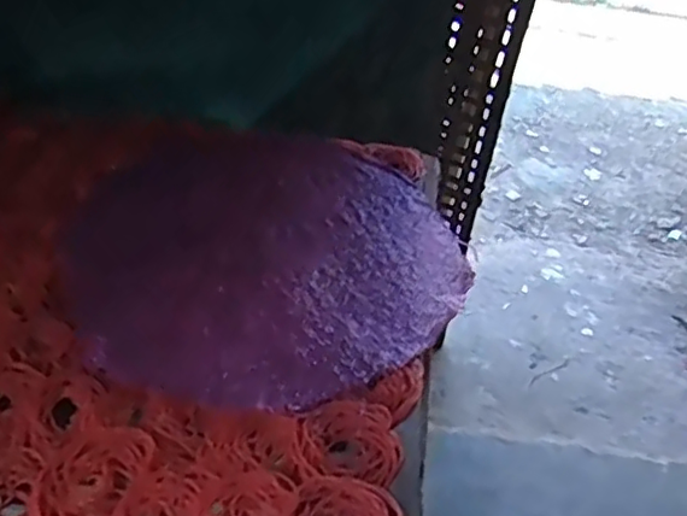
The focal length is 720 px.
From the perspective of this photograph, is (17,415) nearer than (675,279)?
Yes

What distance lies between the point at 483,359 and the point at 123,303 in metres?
1.291

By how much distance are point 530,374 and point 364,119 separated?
101.0cm

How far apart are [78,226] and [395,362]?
1.007 ft

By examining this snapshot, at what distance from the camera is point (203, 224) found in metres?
0.642

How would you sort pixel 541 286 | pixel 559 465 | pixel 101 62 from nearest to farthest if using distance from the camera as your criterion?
1. pixel 101 62
2. pixel 559 465
3. pixel 541 286

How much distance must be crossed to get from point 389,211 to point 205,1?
314mm

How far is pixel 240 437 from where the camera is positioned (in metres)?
0.490

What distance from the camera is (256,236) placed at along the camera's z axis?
633mm

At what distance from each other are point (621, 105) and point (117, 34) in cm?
208.1

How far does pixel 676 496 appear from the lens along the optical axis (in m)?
1.468

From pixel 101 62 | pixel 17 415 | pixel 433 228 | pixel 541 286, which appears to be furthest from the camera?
pixel 541 286

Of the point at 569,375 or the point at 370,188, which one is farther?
the point at 569,375

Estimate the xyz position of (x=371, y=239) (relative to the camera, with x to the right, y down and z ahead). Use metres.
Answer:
(0.025, -0.017, 0.648)

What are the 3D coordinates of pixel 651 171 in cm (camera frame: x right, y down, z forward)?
(99.2, -27.8, 232.6)

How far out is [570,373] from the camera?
173.4 centimetres

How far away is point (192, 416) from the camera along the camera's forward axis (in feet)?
1.634

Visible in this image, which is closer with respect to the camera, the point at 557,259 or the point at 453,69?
the point at 453,69

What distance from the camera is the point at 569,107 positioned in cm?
253.3

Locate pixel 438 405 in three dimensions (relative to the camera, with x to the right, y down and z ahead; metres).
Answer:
(0.215, 0.336, 1.644)

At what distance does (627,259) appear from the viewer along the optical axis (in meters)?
2.052

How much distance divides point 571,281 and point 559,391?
15.03 inches

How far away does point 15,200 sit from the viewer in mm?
654
